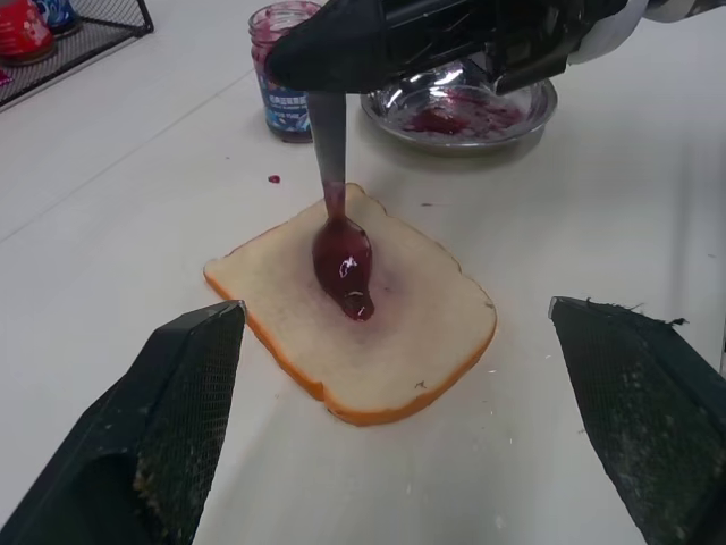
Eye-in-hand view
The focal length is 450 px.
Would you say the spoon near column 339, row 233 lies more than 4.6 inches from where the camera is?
Yes.
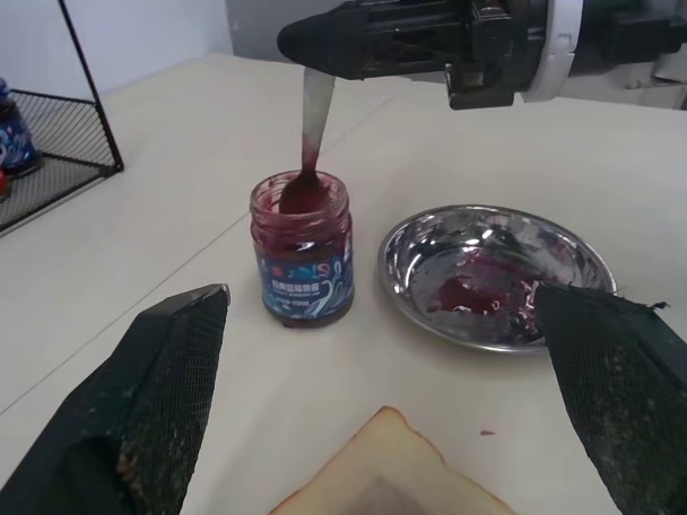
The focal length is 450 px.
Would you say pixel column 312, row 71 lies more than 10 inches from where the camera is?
No.
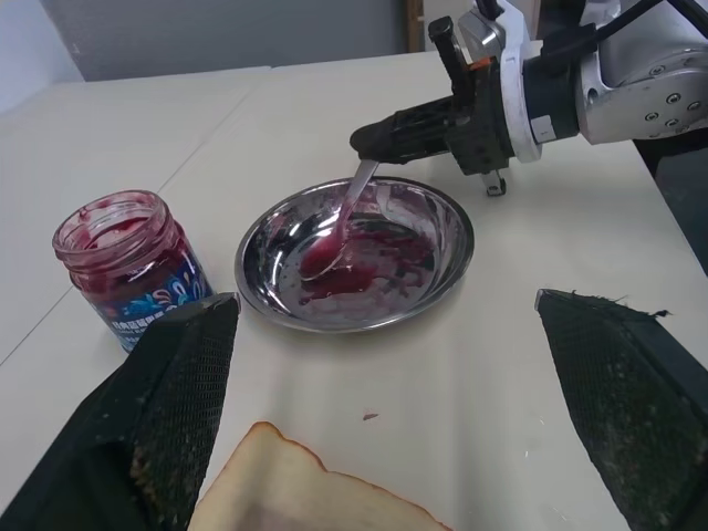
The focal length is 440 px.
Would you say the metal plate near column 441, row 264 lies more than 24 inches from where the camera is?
No.
